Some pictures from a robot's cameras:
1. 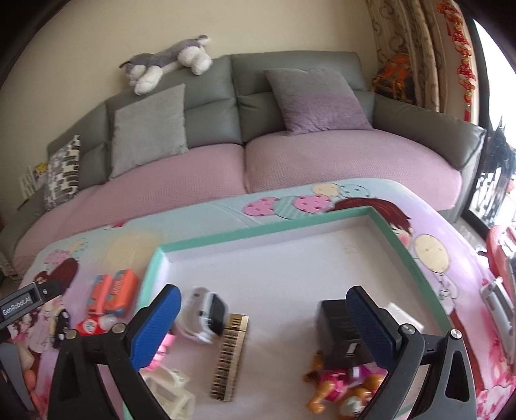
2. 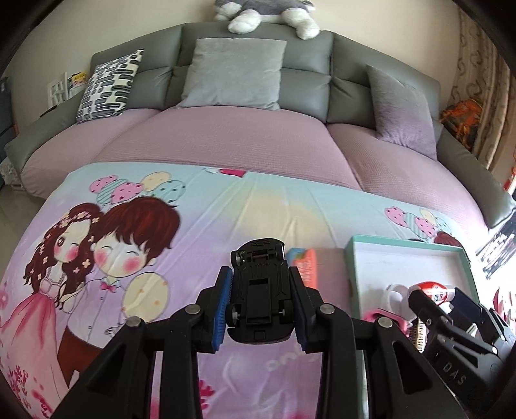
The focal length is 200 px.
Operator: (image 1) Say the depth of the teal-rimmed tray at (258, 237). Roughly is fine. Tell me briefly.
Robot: It's about 25cm away.
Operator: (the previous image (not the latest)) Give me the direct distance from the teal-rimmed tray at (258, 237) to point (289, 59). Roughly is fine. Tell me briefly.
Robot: Approximately 102cm.
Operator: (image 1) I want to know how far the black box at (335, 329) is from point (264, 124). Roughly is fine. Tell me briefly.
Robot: Estimated: 89cm.
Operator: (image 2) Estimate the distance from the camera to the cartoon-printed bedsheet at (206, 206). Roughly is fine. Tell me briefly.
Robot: Roughly 29cm.
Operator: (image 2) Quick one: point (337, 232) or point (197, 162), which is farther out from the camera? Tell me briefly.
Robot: Point (197, 162) is more distant.
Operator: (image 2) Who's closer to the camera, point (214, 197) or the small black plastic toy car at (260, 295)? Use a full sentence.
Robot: The small black plastic toy car at (260, 295) is the nearer one.
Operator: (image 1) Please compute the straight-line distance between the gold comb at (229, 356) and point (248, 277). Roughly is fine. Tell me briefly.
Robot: 10cm or so.
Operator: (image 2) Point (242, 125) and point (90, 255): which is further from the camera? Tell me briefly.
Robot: Point (242, 125) is more distant.
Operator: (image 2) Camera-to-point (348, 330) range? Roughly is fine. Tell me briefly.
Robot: 6cm, roughly.
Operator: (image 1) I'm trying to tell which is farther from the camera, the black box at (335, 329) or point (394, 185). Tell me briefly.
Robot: Point (394, 185) is the farther one.
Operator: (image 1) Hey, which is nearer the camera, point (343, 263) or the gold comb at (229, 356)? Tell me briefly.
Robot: It's the gold comb at (229, 356).
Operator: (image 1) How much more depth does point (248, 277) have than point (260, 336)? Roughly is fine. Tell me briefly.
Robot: About 5cm further away.
